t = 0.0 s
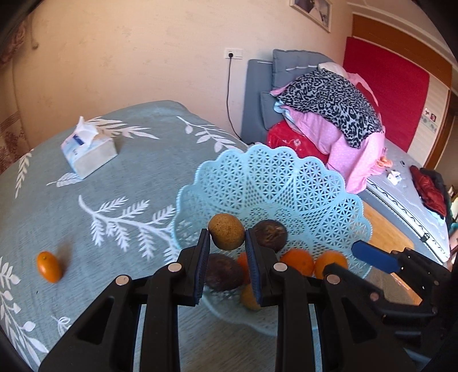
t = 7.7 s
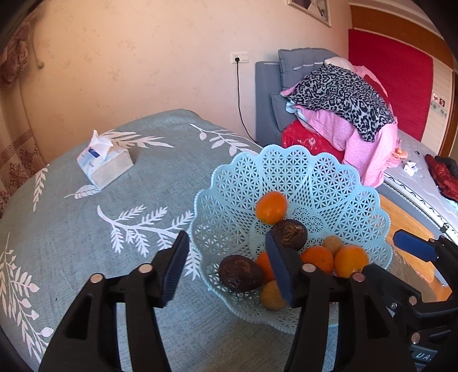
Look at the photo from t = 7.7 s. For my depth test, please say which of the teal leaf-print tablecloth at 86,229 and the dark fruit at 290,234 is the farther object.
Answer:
The teal leaf-print tablecloth
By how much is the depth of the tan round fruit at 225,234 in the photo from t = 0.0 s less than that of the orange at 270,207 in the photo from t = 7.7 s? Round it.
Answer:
0.07 m
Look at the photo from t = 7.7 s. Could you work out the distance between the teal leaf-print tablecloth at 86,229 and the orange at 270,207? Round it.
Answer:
0.27 m
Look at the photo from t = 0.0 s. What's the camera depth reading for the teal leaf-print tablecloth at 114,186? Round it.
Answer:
0.24 m
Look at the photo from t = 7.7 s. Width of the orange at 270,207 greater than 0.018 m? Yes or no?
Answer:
Yes
